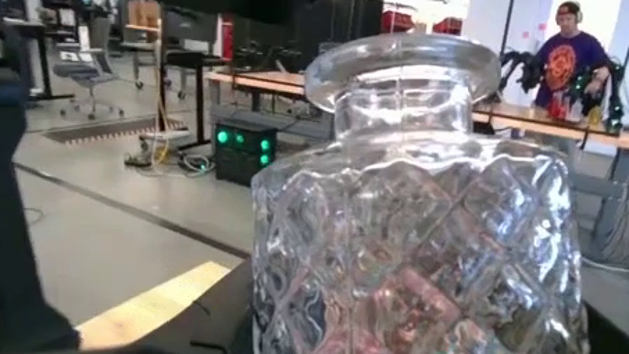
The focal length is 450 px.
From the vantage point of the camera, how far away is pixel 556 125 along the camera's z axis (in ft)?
9.544

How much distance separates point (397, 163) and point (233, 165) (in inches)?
147.52

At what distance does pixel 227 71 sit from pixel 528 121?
7.995ft

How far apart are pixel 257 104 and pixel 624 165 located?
291.1 centimetres

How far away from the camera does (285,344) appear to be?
0.236ft

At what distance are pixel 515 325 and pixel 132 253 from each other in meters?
2.823

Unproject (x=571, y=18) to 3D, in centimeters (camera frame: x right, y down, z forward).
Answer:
(183.0, -113.0, 308.9)

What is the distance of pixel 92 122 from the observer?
4.642 meters

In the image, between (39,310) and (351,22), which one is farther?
(351,22)

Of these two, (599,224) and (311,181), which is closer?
(311,181)

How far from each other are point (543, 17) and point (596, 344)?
4.068 m

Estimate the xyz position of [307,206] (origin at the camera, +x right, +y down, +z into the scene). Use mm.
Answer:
(-1, 5, 74)

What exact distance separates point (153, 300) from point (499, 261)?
0.814 metres

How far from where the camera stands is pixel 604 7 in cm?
323.1

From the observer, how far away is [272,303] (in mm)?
77

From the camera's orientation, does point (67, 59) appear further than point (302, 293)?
Yes

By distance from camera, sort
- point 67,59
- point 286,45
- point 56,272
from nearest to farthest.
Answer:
point 56,272
point 286,45
point 67,59

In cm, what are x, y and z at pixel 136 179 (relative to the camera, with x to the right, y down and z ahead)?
(-141.1, 2.7, 374.5)

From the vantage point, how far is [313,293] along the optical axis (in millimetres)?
71

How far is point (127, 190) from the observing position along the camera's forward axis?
11.514 feet

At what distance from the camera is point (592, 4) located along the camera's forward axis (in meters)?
3.272

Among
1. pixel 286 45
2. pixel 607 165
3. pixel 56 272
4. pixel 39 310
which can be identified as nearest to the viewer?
pixel 39 310

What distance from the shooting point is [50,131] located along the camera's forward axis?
14.993ft
